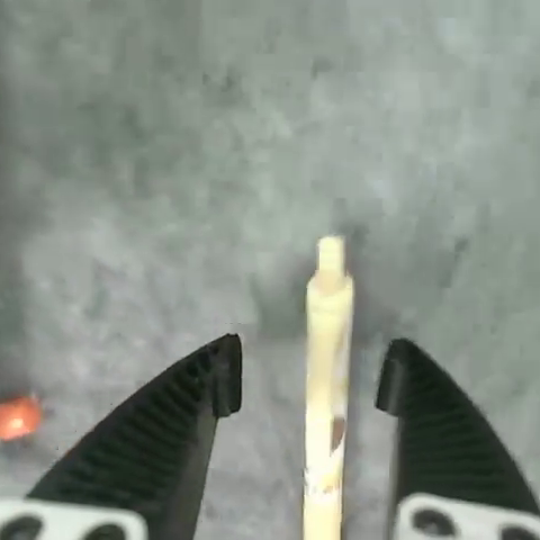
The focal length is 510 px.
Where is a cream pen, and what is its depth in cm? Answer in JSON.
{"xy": [327, 305], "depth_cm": 11.4}
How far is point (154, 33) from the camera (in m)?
0.10
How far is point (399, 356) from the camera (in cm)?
11.6
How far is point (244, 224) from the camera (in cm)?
11.6
